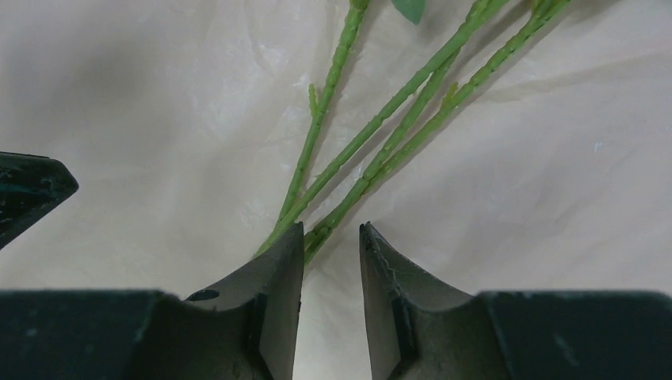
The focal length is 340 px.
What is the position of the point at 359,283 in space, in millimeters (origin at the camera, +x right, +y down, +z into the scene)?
(12, 44, 164)

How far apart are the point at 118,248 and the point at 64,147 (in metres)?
0.061

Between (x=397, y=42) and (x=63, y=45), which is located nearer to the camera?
(x=397, y=42)

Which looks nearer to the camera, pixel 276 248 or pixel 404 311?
pixel 404 311

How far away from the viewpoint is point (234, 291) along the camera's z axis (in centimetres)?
7.6

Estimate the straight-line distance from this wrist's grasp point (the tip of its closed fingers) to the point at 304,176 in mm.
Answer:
31

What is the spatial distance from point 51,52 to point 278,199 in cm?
14.5

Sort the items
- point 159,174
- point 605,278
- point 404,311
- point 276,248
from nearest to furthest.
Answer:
point 404,311
point 276,248
point 605,278
point 159,174

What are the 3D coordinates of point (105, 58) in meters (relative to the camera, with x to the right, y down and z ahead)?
(-0.118, -0.068, 0.175)

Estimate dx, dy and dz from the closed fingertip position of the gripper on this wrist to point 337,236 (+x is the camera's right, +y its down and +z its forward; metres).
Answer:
(0.003, 0.005, 0.015)

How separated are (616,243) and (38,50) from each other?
0.298m

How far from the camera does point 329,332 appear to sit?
0.167m

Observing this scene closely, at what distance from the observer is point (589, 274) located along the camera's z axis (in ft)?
0.493

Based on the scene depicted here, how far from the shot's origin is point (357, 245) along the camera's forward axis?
0.163 meters

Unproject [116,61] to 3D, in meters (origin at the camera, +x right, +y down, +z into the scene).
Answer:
(-0.112, -0.067, 0.175)

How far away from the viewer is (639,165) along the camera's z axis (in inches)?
5.73

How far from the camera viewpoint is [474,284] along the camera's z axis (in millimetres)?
157

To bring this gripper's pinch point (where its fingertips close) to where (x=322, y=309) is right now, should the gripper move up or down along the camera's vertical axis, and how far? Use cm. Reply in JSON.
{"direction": "down", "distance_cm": 4.1}

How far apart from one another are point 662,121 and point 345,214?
0.140 meters

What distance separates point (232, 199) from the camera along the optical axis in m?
0.170

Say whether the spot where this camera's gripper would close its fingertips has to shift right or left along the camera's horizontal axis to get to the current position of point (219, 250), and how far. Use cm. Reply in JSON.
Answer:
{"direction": "left", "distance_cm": 5.6}

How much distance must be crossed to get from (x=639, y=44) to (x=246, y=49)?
173 millimetres

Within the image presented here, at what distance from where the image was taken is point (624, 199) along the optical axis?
147mm

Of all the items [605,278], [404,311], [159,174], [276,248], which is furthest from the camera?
[159,174]

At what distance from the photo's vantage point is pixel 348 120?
161mm

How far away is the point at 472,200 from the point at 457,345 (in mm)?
125
